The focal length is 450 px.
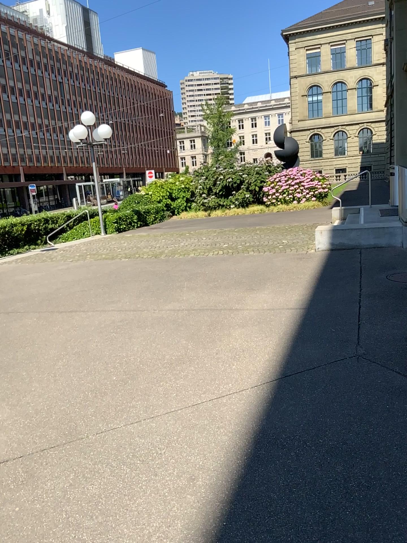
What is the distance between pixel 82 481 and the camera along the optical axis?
2434mm

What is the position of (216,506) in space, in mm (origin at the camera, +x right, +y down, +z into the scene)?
(65, 1152, 2160)

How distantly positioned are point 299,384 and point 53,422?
1738 millimetres

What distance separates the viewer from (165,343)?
4.41 meters

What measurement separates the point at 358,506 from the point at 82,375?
2426 millimetres

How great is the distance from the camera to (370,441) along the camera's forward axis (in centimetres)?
253

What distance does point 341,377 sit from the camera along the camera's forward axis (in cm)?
333

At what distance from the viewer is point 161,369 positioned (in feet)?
12.5

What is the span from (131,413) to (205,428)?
559 mm

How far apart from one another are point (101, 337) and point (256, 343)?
167cm

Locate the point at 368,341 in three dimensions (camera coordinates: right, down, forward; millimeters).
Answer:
(1451, 662, 3947)

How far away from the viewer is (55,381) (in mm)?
3707

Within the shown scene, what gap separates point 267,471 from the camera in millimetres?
2381

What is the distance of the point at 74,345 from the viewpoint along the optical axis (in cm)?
457

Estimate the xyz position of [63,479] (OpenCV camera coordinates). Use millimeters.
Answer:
(-757, 1164, 2465)

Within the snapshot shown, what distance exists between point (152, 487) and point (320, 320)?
2781 millimetres

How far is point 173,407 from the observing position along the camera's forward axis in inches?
123

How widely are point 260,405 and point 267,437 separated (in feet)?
1.25
